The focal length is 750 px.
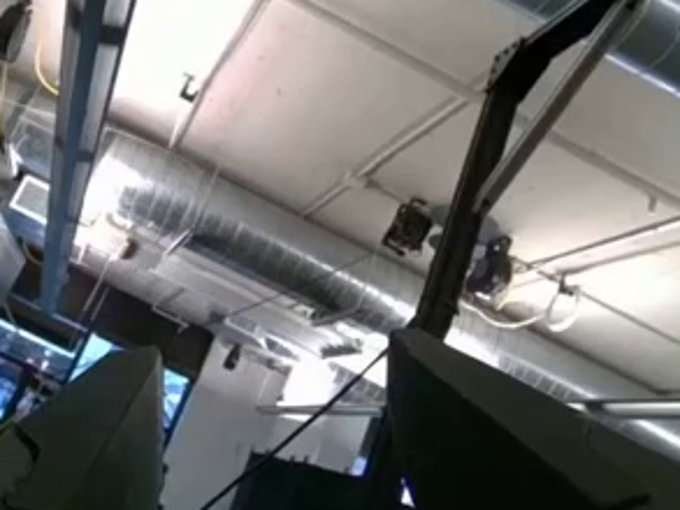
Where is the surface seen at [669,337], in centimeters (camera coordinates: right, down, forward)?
(168.3, 42.4, 432.7)

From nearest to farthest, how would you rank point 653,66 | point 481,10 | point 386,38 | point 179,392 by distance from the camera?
point 653,66 → point 481,10 → point 386,38 → point 179,392

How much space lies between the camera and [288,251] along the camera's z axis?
4179mm

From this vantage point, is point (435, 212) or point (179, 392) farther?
point (179, 392)

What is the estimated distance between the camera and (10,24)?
321.2 cm

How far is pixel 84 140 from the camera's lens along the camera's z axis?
290.2 centimetres

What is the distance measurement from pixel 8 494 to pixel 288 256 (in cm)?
414.6

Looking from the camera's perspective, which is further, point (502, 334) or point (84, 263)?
point (84, 263)

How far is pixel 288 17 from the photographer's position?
2869mm

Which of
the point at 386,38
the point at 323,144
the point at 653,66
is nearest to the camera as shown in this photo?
the point at 653,66

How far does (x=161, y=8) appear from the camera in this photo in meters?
3.007

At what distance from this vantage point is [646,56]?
201.4cm

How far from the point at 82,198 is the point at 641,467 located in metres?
3.880

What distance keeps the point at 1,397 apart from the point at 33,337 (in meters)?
0.451

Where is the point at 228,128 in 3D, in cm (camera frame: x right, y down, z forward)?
(-56.3, -63.2, 370.1)

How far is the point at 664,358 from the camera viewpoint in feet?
14.829

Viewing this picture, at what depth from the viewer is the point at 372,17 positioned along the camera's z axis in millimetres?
2777

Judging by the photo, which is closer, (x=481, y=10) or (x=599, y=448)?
(x=599, y=448)

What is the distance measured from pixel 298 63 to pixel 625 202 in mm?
1501

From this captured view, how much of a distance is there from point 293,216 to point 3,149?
1.629 meters

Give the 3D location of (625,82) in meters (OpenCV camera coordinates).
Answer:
(0.969, -0.606, 2.809)

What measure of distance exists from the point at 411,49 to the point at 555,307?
196.8 centimetres

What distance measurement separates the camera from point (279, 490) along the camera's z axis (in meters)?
3.908
